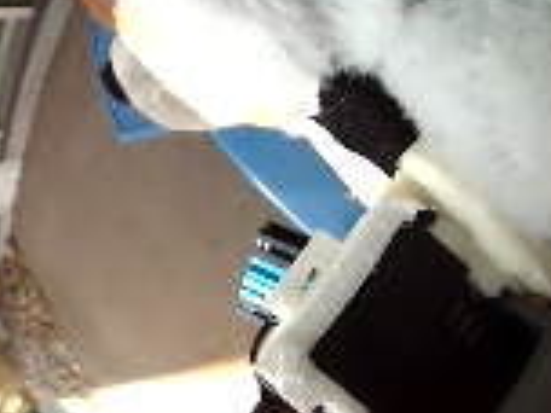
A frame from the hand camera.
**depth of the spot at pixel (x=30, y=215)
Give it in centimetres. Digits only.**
221

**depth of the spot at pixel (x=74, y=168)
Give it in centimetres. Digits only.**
165

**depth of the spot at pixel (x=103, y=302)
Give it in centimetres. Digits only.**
209

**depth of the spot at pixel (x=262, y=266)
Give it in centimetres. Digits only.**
44

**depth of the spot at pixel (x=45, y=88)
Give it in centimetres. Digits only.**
151

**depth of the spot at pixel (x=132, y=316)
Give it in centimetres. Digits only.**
195

